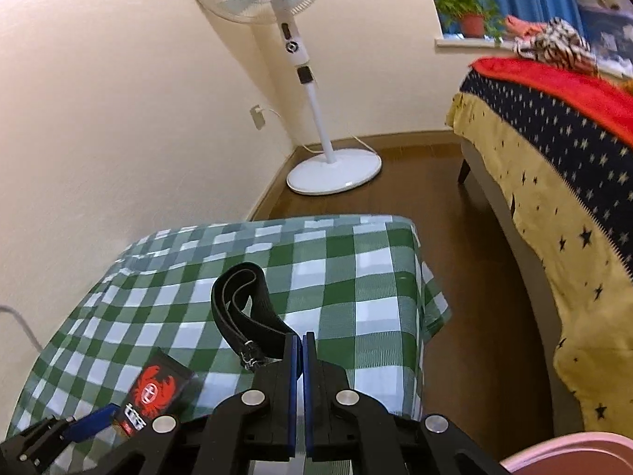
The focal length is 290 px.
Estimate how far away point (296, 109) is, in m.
1.172
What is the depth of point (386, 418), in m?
0.068
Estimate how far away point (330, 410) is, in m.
0.076
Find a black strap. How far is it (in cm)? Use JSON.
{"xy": [256, 336], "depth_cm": 13.5}
